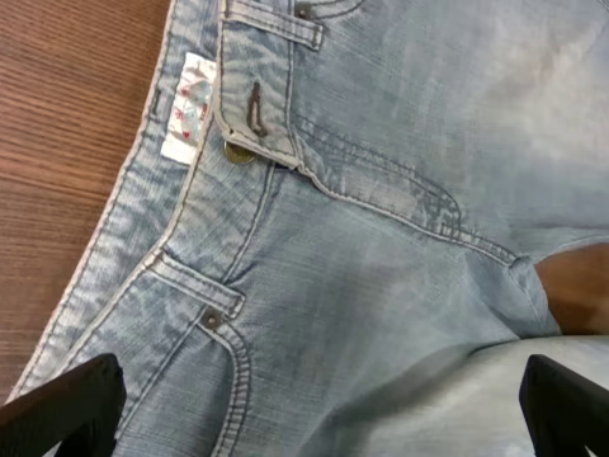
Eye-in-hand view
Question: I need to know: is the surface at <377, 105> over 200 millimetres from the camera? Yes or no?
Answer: Yes.

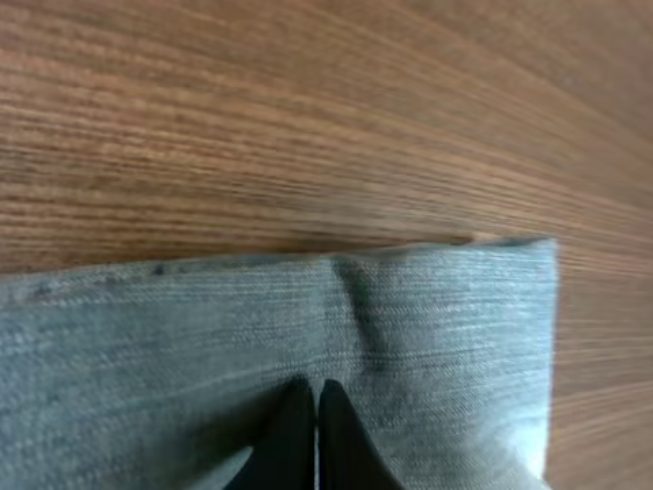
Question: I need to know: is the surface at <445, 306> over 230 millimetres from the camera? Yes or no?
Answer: No.

